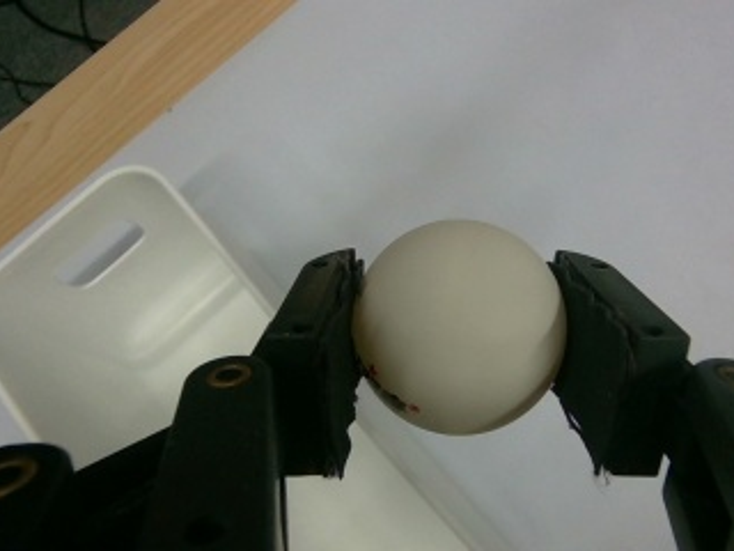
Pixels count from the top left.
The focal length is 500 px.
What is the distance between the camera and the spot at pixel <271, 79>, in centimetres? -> About 31.9 cm
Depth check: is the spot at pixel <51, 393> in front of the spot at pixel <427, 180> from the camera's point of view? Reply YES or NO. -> YES
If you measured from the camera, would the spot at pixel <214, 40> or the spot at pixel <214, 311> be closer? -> The spot at pixel <214, 311>
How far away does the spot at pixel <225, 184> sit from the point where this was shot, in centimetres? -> About 30.6 cm
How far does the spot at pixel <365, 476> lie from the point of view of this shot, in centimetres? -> About 25.1 cm
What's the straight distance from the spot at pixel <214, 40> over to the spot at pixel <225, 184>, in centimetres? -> About 12.7 cm
